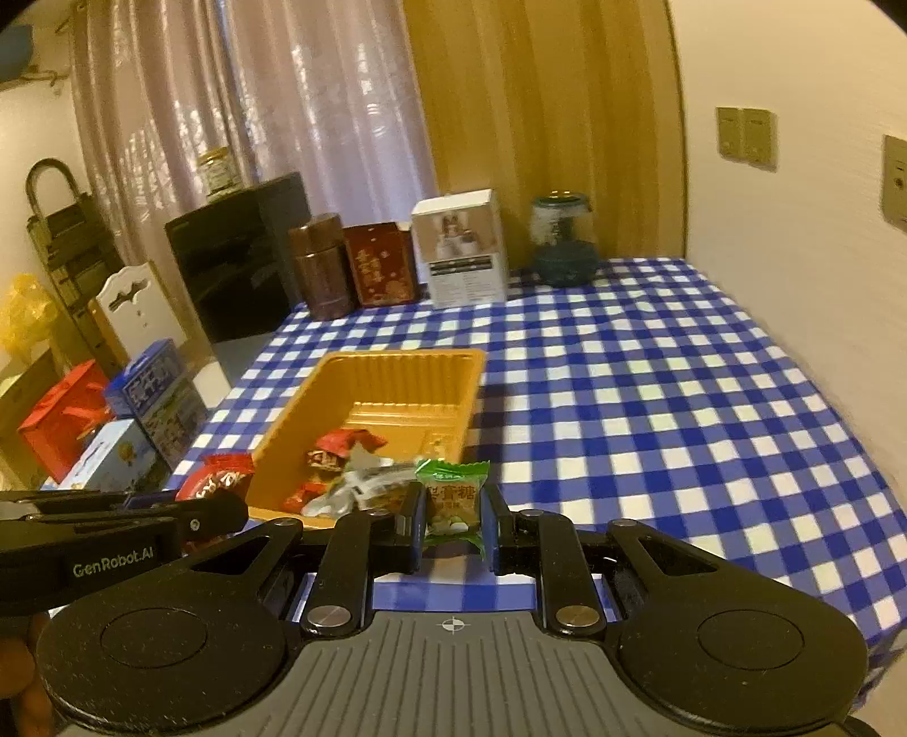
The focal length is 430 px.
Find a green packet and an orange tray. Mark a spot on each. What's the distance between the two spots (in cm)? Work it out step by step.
Green packet: pixel (452, 485), depth ≈ 13.8 cm
Orange tray: pixel (414, 397), depth ≈ 53.2 cm
Gap in the image plane ≈ 5.3 cm
Depth gap = 53.2 - 13.8 = 39.4 cm
Straight-line distance = sqrt(gap in the image plane^2 + depth gap^2) = sqrt(5.3^2 + 39.4^2) = 39.8 cm
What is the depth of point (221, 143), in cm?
136.9
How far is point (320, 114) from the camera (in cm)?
135.5
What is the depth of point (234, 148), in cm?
137.8
